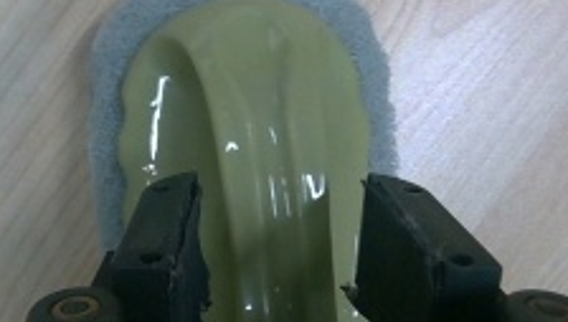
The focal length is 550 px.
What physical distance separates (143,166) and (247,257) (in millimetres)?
38

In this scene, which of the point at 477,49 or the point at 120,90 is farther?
the point at 477,49

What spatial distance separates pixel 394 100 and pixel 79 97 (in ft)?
0.300

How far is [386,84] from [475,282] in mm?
95

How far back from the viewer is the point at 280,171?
0.098 meters

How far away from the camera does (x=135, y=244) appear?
0.078 m

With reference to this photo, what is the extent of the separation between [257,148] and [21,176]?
86 mm

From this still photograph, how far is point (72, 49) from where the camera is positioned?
5.96 inches

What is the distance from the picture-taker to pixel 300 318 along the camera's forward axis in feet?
0.326

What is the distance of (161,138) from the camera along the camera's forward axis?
0.388 feet

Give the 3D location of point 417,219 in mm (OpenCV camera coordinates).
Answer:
(21, 9, 88)

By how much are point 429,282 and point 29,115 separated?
0.395 ft

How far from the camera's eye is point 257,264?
9.7 cm

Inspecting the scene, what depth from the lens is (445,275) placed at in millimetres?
75

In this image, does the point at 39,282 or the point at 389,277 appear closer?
the point at 389,277

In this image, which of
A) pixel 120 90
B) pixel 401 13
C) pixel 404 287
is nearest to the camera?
pixel 404 287

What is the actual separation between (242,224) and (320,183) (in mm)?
16

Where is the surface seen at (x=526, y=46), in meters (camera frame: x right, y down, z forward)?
(0.073, -0.034, 0.177)

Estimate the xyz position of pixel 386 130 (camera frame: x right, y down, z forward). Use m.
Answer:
(0.029, -0.008, 0.162)

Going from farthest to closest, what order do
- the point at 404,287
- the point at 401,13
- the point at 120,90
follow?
the point at 401,13, the point at 120,90, the point at 404,287

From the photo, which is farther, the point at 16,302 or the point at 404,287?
the point at 16,302

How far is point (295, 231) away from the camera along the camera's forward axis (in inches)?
3.88

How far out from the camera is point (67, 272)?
0.151 m
